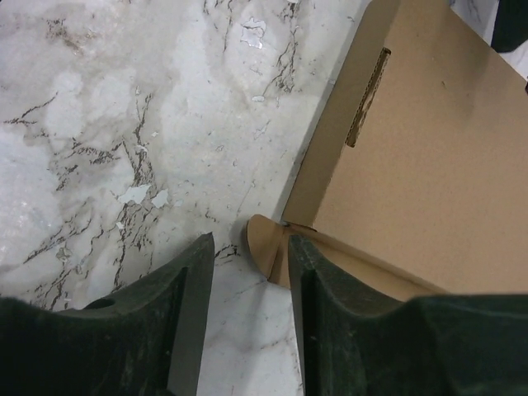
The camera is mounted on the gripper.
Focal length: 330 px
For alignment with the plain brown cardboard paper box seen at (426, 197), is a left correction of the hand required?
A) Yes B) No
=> B
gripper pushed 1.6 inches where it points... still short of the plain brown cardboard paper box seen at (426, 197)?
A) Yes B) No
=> B
